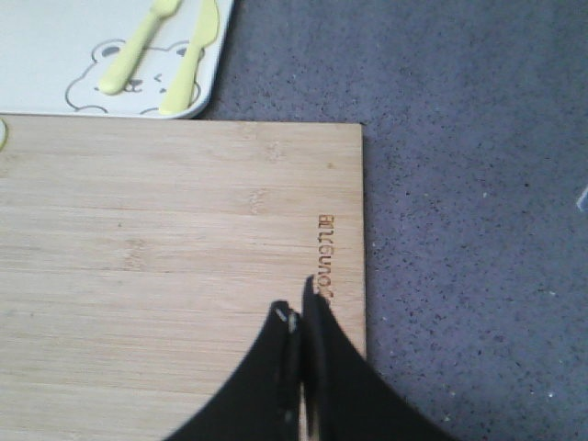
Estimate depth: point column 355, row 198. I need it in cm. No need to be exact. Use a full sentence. In this image, the depth of point column 355, row 198 is roughly 30 centimetres.
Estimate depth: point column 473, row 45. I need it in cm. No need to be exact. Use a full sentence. In this image, the depth of point column 473, row 45 is roughly 42 centimetres.
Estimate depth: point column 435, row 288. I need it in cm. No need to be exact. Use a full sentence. In this image, the depth of point column 435, row 288 is roughly 28 centimetres.
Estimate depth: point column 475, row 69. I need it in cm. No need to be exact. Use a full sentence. In this image, the depth of point column 475, row 69 is roughly 40 centimetres.
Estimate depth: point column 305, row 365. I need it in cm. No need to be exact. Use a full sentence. In this image, the depth of point column 305, row 365 is roughly 10 centimetres.
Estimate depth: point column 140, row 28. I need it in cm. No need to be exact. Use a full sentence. In this image, the depth of point column 140, row 28 is roughly 43 centimetres.
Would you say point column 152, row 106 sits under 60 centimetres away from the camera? yes
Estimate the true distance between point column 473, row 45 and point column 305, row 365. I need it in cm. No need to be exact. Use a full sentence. The 3D distance between point column 473, row 45 and point column 305, row 365 comes to 40 centimetres.
